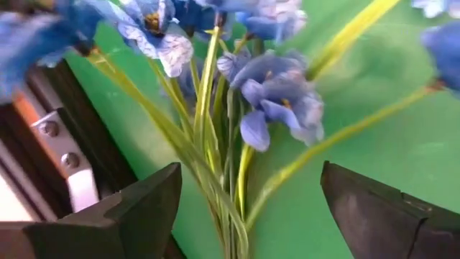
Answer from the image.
The blue flower at x=142, y=20 is at a depth of 0.09 m.
Aligning the claw with the blue flower at x=142, y=20 in the gripper's frame takes 0.04 m to the left and 0.06 m up.
To land the fingertips on the green stem at x=390, y=110, translate the gripper 0.07 m to the right, 0.03 m up and 0.02 m forward.
